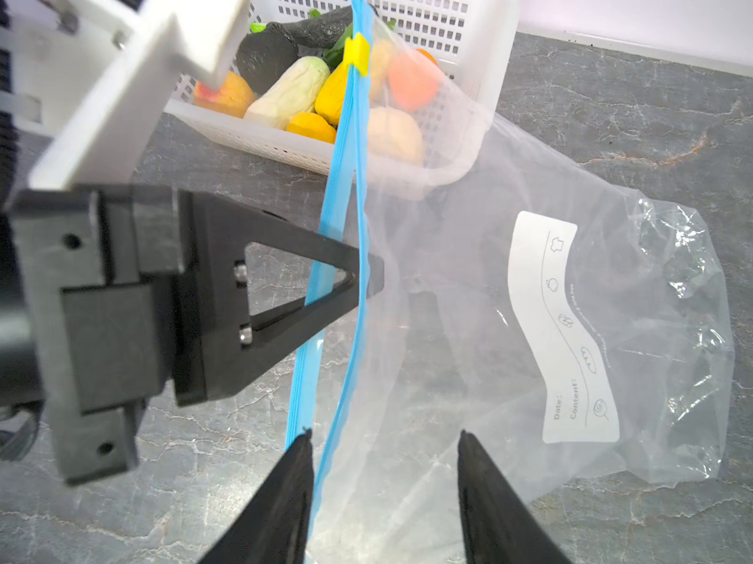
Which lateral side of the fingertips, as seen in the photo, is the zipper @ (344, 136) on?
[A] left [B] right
A
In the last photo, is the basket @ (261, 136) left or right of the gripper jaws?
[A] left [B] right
A
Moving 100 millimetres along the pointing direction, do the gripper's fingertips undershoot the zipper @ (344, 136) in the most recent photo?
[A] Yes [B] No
B
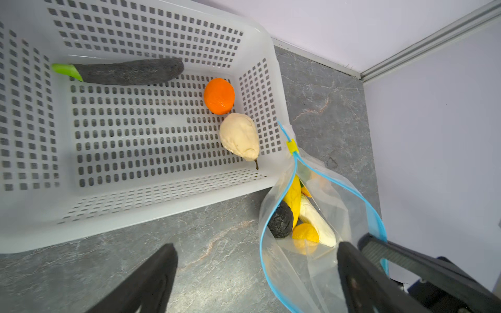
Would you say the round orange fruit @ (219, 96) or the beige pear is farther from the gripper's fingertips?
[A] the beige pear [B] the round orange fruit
B
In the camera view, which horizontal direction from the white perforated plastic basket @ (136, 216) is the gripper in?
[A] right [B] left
A
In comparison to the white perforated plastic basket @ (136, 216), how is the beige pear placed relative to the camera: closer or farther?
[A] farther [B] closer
A
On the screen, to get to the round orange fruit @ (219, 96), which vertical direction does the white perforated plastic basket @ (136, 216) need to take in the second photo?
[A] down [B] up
B
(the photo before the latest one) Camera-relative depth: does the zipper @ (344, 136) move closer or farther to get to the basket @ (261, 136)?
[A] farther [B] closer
A
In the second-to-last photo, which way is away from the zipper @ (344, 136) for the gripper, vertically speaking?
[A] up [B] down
B
